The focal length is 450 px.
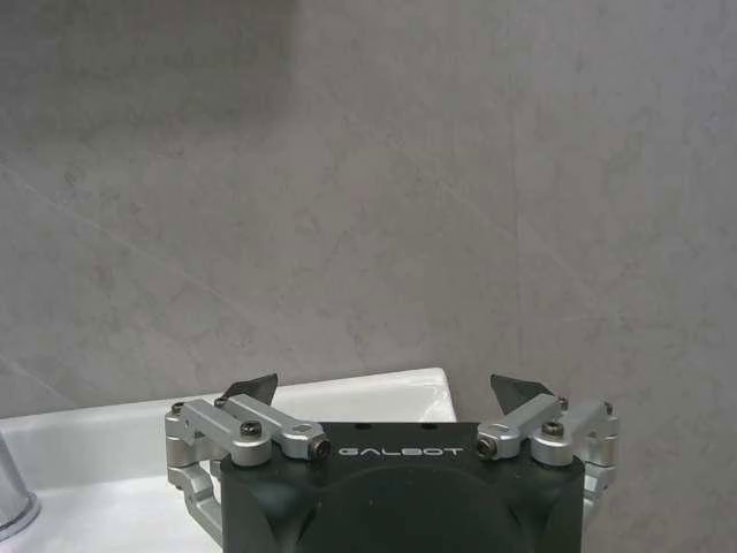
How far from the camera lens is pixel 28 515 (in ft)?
1.308

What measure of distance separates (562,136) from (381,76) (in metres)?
0.169

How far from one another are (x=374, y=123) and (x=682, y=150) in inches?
11.18

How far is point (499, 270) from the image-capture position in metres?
0.425

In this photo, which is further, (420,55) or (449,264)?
(449,264)

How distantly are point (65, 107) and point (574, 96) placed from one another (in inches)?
17.01

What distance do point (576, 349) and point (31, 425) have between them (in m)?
0.531

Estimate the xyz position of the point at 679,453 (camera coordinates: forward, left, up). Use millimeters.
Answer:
(492, -352, -192)

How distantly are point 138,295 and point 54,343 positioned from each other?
0.094 meters

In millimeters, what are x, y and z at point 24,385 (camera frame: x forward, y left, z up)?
(423, 320, -100)

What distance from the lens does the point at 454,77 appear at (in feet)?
1.249

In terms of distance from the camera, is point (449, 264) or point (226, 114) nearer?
point (226, 114)

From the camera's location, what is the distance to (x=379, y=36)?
1.213 ft

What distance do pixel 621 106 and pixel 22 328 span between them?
1.895 feet

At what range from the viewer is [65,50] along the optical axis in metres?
0.359

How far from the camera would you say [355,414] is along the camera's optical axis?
0.417m

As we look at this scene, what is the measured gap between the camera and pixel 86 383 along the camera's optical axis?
0.426 meters

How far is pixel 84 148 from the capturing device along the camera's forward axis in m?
0.377

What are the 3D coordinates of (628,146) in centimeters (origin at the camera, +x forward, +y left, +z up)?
(40.4, -24.1, 12.1)

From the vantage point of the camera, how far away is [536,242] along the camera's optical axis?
421 mm
